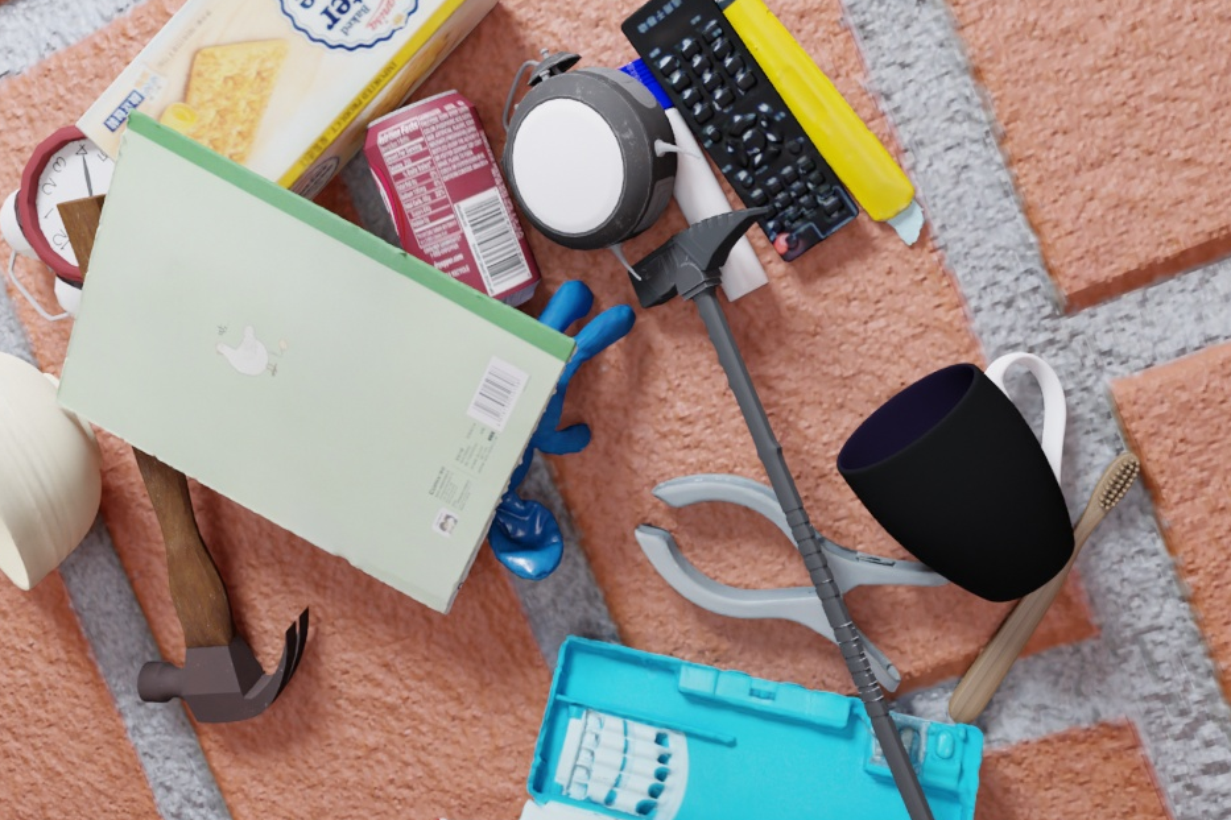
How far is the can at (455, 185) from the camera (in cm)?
64.2
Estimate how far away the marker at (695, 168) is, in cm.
63.4
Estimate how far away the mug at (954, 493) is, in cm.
59.8
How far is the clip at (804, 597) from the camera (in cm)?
64.6
